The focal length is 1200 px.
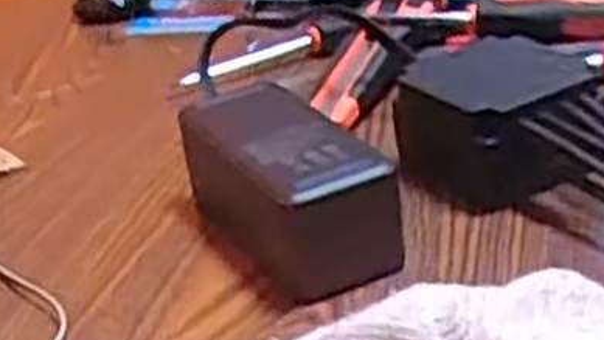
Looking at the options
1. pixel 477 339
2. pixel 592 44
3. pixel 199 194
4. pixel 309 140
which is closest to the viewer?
pixel 477 339

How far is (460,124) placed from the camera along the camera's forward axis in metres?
0.535

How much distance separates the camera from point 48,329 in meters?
0.508

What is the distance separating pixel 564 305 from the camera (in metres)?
0.263

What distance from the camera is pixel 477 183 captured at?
55.0 cm

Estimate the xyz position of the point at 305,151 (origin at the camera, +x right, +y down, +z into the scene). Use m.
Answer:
(0.001, -0.008, 0.506)

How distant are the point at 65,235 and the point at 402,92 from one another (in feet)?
0.583

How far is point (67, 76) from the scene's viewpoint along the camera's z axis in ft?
2.603

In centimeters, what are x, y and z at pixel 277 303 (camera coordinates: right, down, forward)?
(-1.0, 5.6, 50.2)

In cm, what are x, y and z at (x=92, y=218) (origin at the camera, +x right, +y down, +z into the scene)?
(-10.5, 2.4, 60.4)

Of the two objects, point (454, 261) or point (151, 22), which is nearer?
point (454, 261)

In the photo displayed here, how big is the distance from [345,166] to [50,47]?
1.365ft

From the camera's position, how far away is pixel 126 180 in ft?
2.114

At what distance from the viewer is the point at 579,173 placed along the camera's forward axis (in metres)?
0.515

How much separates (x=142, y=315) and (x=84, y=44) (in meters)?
0.382

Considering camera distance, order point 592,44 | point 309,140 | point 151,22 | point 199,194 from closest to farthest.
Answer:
point 309,140 → point 199,194 → point 592,44 → point 151,22

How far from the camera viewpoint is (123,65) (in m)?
0.791

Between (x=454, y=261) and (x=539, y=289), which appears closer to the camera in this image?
(x=539, y=289)

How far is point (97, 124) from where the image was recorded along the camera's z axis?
71.6 cm

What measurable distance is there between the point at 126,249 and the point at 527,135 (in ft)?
0.629

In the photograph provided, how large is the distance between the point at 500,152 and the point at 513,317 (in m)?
0.274

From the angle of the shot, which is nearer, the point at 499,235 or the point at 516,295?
the point at 516,295

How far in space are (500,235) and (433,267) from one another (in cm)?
3.3
